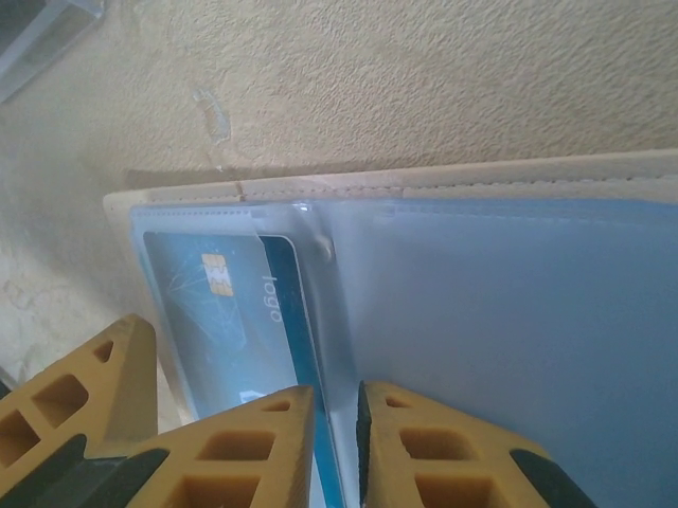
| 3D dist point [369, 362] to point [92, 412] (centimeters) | 7.0 |
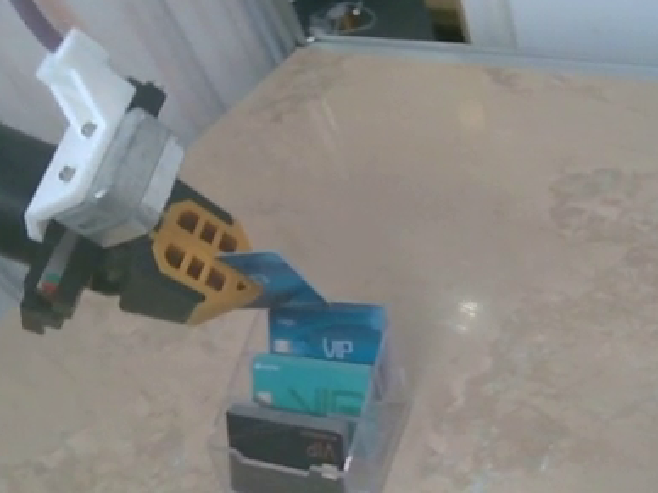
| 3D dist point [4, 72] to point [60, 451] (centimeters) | 41.0 |
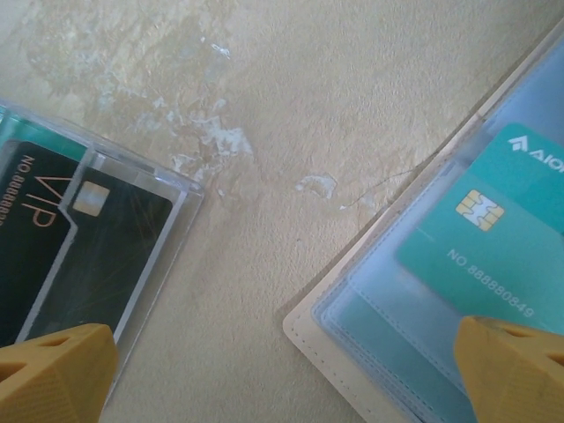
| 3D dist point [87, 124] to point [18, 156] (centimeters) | 6.4 |
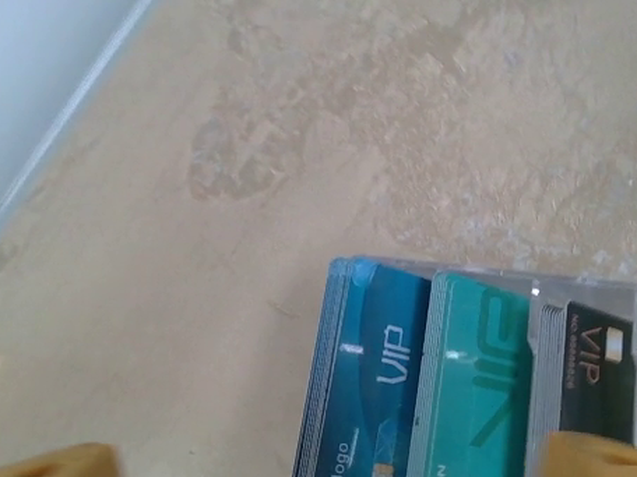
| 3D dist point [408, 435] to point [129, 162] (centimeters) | 27.4 |
